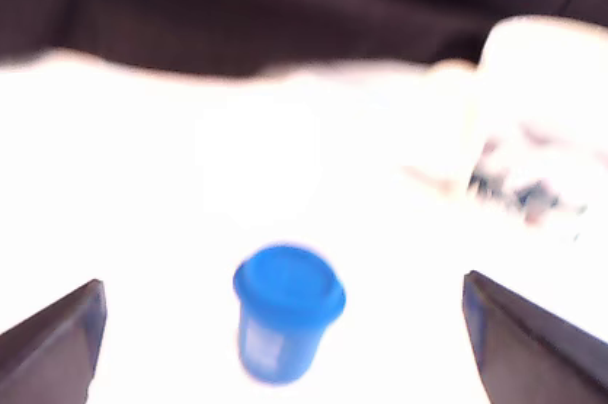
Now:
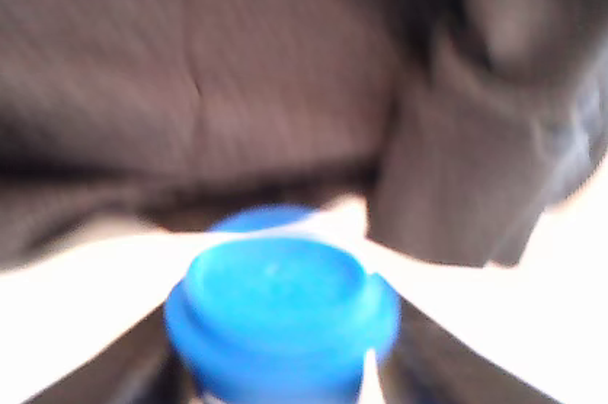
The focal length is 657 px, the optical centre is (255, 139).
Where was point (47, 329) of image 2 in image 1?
[418, 99]
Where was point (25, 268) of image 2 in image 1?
[402, 72]
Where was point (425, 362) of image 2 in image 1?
on the gripper
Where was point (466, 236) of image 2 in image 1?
out of view
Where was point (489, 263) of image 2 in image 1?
out of view
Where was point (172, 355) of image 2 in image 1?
on the gripper
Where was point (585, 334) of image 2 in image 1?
out of view
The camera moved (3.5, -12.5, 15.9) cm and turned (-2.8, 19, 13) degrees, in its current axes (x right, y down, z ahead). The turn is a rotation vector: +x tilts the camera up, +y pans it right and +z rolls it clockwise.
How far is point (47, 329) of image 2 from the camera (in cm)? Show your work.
Same point in image 1: (418, 99)
Lens distortion: small
With the camera's turn undone = (418, 99) rotated by (2.8, -19, -13) degrees = (182, 57)
Disparity in y = 57 - 329 = -272 px
Pixels from centre = 57 - 139 = -82 px
Depth = (focal length · move down - pixels from centre · move ahead) / disparity = (657 · (-12.5) - (-82) · 15.9) / (-272) = (-8212.5 - (-1303.8)) / (-272) = -6908.7 / (-272) = 25.4 cm
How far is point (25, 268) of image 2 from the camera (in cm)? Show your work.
Same point in image 1: (402, 72)
Lens distortion: small
With the camera's turn undone = (402, 72) rotated by (2.8, -19, -13) degrees = (161, 34)
Disparity in y = 34 - 268 = -234 px
Pixels from centre = 34 - 139 = -105 px
Depth = (focal length · move down - pixels from centre · move ahead) / disparity = (657 · (-12.5) - (-105) · 15.9) / (-234) = (-8212.5 - (-1669.5)) / (-234) = -6543 / (-234) = 28.0 cm
